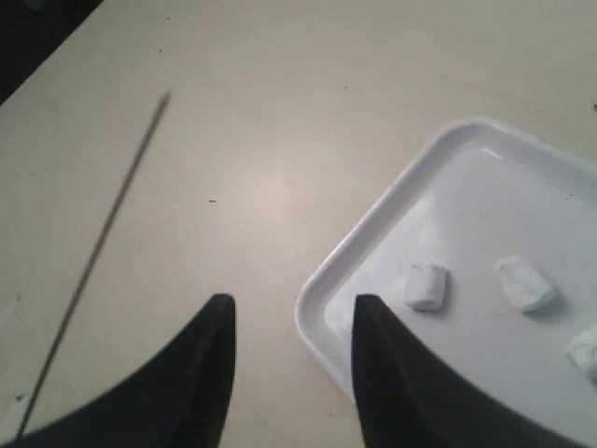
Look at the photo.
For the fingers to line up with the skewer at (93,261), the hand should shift 19.1 centimeters left.
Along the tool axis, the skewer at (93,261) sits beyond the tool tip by 29.7 centimeters.
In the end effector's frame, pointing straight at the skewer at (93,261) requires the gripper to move down.
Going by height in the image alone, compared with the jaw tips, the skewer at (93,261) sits higher.
